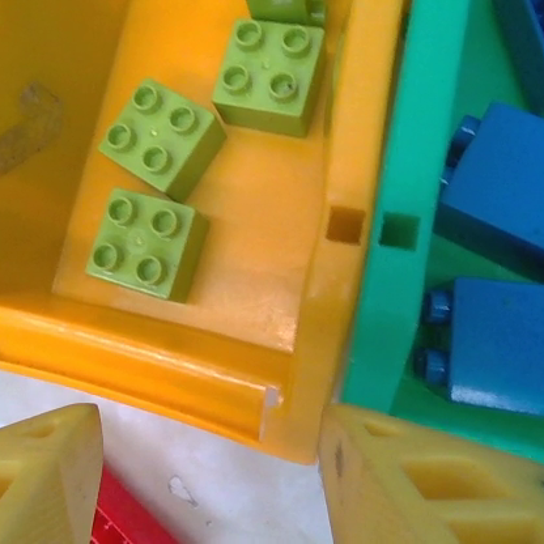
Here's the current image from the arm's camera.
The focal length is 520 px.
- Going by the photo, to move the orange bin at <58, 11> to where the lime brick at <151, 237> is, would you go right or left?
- right
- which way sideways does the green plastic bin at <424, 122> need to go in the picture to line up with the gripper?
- left
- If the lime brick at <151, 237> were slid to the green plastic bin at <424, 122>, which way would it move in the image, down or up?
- up
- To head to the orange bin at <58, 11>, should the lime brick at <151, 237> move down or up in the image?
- up
